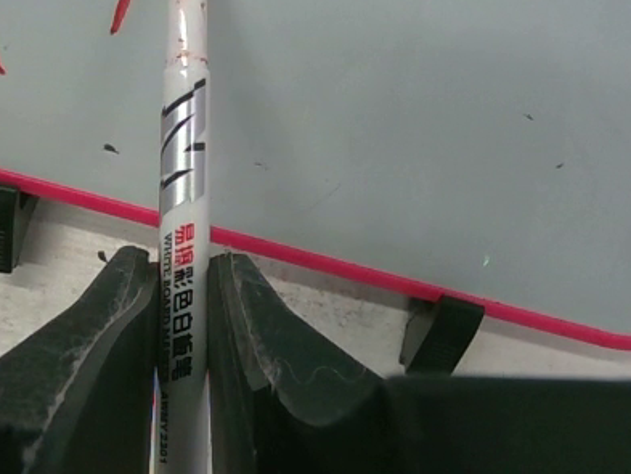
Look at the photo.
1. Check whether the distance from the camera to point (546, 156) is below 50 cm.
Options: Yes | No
Yes
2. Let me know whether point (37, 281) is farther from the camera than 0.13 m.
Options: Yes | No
Yes
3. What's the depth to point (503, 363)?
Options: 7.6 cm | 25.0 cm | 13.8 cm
25.0 cm
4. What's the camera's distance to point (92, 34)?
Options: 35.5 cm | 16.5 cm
16.5 cm
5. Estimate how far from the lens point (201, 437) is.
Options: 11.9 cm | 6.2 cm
11.9 cm
